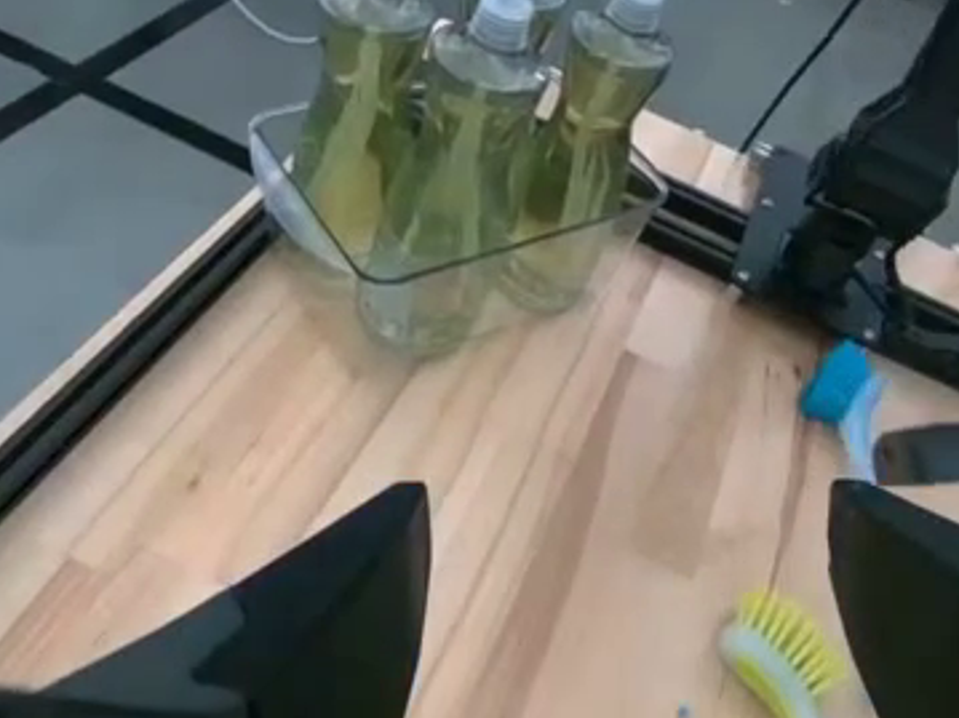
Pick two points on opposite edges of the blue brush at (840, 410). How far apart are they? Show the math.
Physical span ≈ 5.0 cm
Edge pixels: (801, 407), (873, 413)
Span in the image = √((873 − 801)² + (413 − 407)²) = 72 px
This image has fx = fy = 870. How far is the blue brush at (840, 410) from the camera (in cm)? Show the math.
Distance = focal length × physical span ÷ span in the image = 870 × 5.0 ÷ 72 = 60.4 cm
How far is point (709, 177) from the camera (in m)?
0.77
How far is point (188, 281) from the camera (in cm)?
53.0
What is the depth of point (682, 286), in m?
0.67
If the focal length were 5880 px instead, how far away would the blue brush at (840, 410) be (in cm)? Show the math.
Distance = focal length × physical span ÷ span in the image = 5880 × 5.0 ÷ 72 = 408.3 cm
